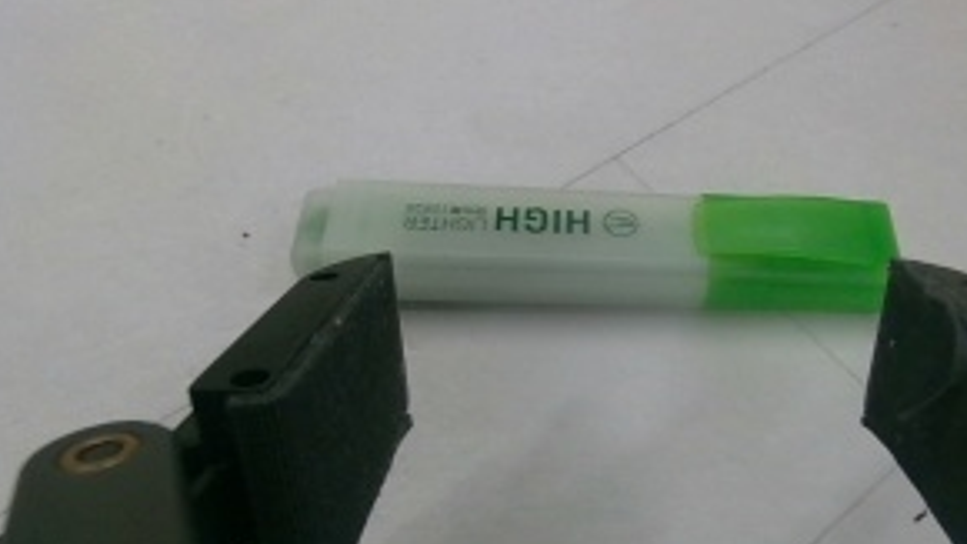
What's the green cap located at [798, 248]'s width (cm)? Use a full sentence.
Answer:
The real-world width of the green cap located at [798, 248] is close to 2.3 cm.
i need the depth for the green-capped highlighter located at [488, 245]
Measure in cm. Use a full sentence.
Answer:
The distance from the camera to the green-capped highlighter located at [488, 245] is 14.2 cm.
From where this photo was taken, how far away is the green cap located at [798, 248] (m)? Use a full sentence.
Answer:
The green cap located at [798, 248] sits 0.144 m from the camera.
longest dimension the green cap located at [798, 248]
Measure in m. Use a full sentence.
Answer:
The overall length of the green cap located at [798, 248] works out to 0.040 m.
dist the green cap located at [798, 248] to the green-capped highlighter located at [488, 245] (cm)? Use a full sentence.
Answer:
Measured in 3D, the distance from the green cap located at [798, 248] to the green-capped highlighter located at [488, 245] is 6.1 cm.
